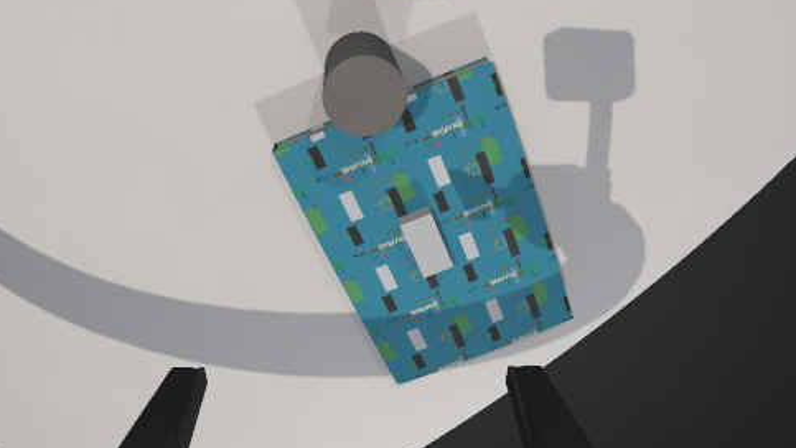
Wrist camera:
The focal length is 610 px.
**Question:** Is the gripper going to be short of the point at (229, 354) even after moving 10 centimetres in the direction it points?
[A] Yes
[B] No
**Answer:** [A] Yes

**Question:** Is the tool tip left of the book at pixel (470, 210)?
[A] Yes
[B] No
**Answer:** [A] Yes

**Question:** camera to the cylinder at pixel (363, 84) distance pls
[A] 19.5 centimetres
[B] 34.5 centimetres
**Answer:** [B] 34.5 centimetres

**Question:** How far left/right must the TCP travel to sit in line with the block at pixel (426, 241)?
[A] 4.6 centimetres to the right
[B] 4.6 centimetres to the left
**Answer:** [A] 4.6 centimetres to the right

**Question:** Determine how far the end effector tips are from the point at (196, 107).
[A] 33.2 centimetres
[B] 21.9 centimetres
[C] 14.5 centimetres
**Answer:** [A] 33.2 centimetres

